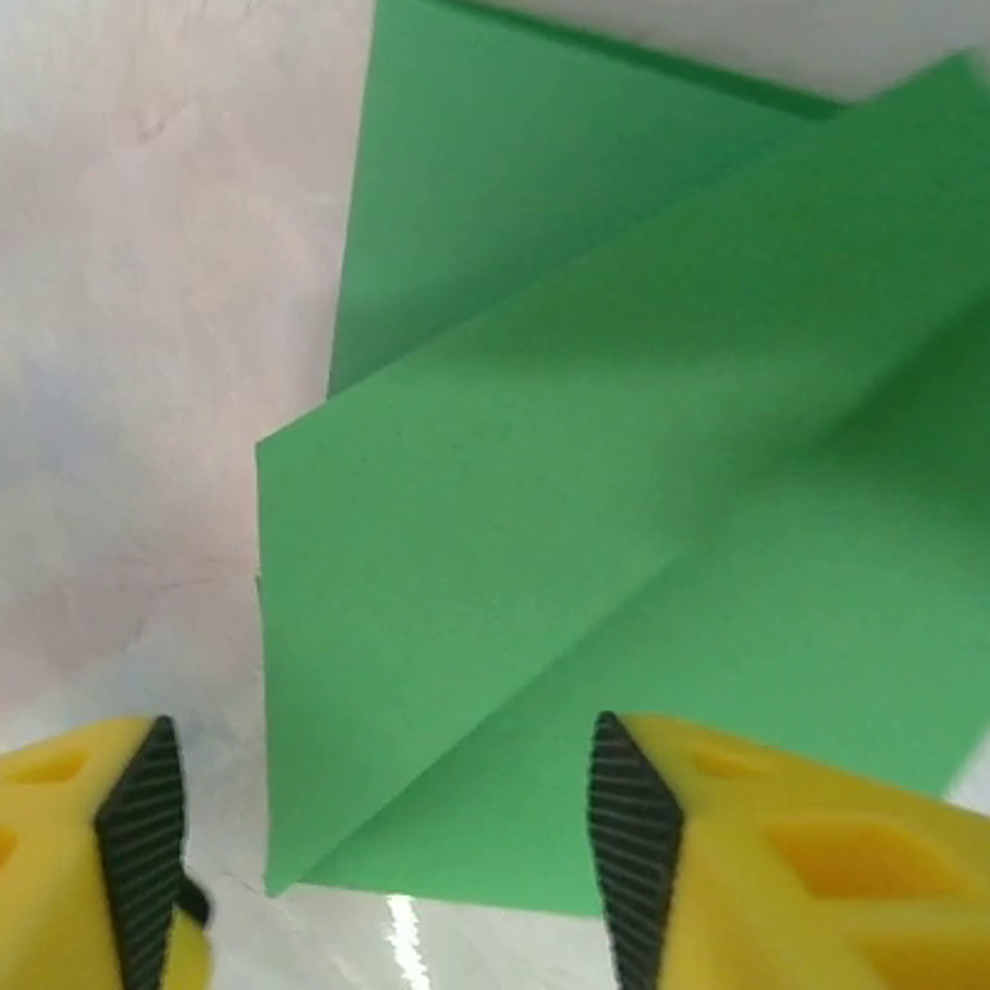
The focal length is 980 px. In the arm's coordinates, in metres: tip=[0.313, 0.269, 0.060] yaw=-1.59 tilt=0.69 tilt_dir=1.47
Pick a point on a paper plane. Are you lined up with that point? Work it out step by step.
Paper plane: pixel (706, 517)
Spot straight below the gripper: (599, 569)
Error right in the image ≈ 0.013 m
Error up in the image ≈ 0.011 m
Image right, in the arm's axes = (cos(yaw), sin(yaw)) = (cos(-1.59), sin(-1.59)) = (-0.019, -1.000)
Image up, in the arm's axes = (-sin(yaw), cos(yaw)) = (1.000, -0.019)
Move = error right × image right + error up × image up = 0.013 × (-0.019, -1.000) + 0.011 × (1.000, -0.019) = (0.011, -0.013) m
New position = tip + move = (0.313, 0.269) + (0.011, -0.013) = (0.324, 0.256) m
Distance to move = √(0.011² + (-0.013)²) = 0.017 m
Lined up (within 0.02 m)? 0.017 < 0.02, so yes
